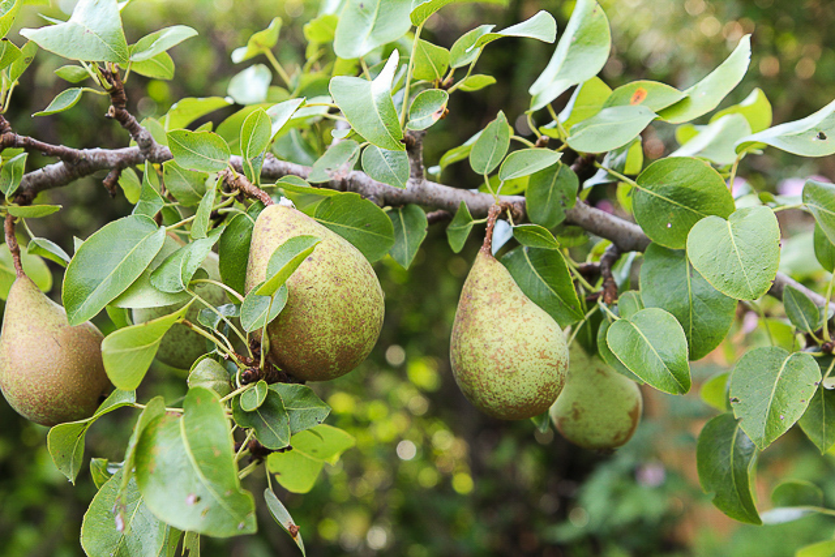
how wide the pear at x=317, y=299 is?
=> Maybe 6.2 cm.
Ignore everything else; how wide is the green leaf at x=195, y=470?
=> Something like 4.2 cm.
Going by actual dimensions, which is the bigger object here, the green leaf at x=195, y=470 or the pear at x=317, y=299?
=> That's the pear.
